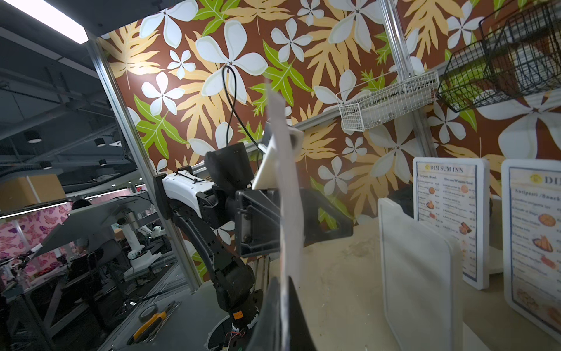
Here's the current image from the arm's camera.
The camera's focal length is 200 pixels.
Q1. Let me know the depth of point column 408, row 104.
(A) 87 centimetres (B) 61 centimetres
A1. (B) 61 centimetres

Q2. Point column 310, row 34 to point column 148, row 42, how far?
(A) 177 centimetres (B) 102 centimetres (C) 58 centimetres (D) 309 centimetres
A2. (C) 58 centimetres

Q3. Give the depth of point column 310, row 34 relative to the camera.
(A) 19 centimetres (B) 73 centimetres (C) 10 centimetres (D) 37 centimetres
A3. (B) 73 centimetres

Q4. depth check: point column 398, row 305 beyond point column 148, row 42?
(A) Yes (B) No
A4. (B) No

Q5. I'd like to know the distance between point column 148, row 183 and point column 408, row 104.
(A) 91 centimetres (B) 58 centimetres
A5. (A) 91 centimetres

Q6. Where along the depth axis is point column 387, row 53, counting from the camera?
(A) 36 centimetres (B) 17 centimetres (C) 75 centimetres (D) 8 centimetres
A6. (C) 75 centimetres

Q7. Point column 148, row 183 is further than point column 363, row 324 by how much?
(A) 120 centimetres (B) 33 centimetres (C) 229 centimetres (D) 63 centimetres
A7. (B) 33 centimetres

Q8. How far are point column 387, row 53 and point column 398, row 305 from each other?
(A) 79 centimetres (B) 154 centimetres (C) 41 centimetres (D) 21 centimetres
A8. (A) 79 centimetres

